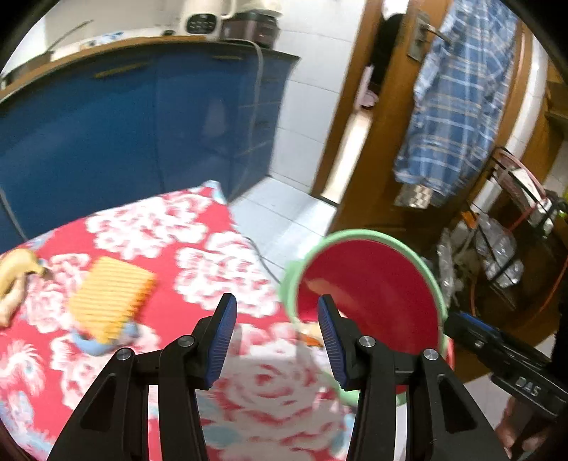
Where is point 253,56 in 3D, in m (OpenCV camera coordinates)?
(-0.099, -0.710, 0.608)

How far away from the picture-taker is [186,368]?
0.06m

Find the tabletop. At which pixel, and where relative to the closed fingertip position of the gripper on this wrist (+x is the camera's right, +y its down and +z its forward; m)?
(220, 248), offset (-0.064, -0.028, 0.106)

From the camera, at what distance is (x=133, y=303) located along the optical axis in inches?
5.92

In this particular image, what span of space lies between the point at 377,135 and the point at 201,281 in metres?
0.58

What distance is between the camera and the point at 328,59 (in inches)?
29.70

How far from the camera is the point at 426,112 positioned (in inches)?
18.32

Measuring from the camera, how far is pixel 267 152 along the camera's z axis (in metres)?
1.18

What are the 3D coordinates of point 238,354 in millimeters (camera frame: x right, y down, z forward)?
(-34, 93, 164)

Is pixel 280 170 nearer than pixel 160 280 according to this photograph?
No

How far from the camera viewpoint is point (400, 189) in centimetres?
70.8

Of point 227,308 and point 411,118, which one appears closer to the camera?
point 227,308

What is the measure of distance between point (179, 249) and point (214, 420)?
0.17 meters

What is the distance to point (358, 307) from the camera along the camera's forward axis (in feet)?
1.38

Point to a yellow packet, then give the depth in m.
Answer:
(110, 298), 0.143 m

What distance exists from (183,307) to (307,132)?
3.703 feet

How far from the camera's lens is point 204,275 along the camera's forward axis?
0.688 ft

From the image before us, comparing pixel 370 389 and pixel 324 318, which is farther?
pixel 324 318

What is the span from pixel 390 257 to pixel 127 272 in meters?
0.35
